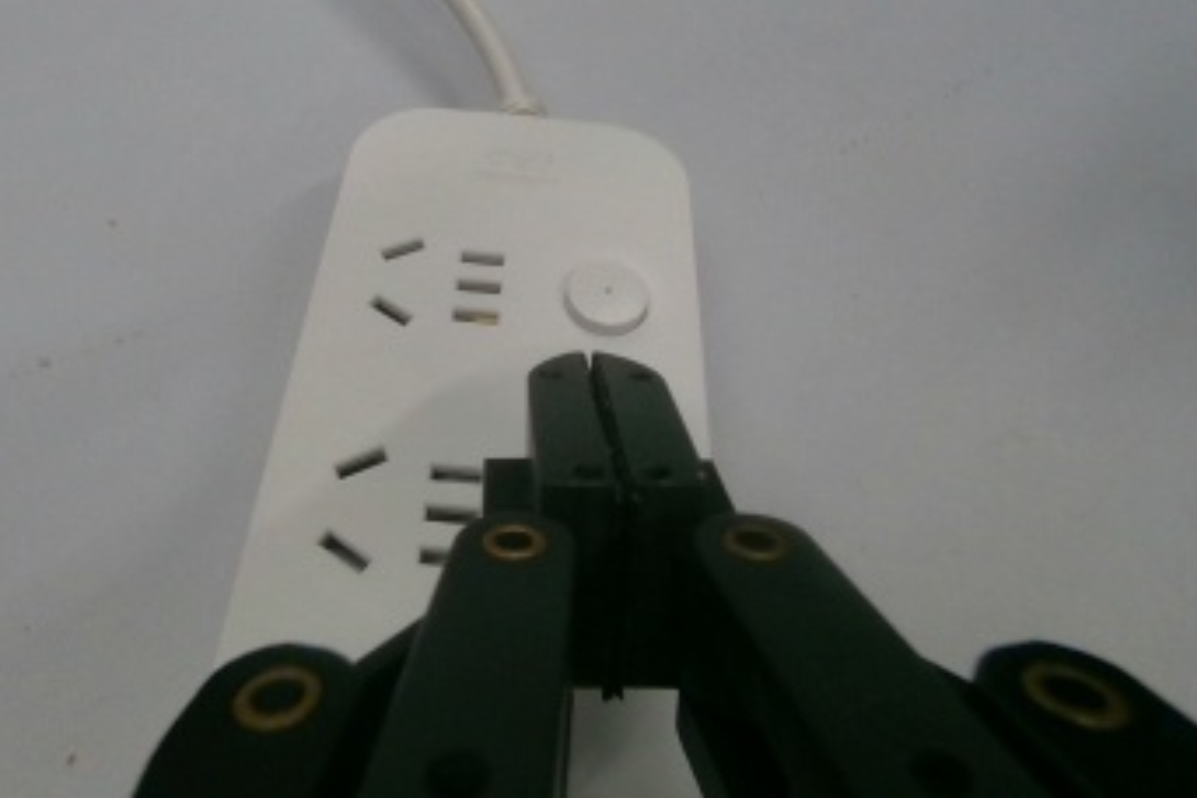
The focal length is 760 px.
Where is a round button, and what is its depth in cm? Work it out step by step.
Location: (603, 295)
Edges: (565, 299), (649, 299)
Span in pixels = 649 - 565 = 84 px
Physical span ~ 1.5 cm
Distance from the camera = focal length * physical span / span in pixels = 760 * 1.5 / 84 = 13.6 cm
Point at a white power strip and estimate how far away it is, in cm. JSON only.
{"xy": [484, 362], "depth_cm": 12.4}
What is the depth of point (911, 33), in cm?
23.5
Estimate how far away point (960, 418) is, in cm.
16.1
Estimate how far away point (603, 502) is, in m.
0.078
